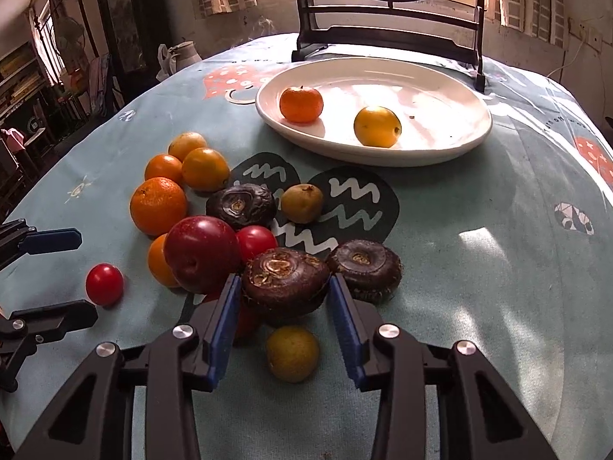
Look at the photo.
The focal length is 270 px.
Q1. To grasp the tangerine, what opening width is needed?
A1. 1.8 inches

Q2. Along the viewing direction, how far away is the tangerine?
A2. 9.6 inches

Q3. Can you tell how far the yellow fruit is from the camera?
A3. 7.6 inches

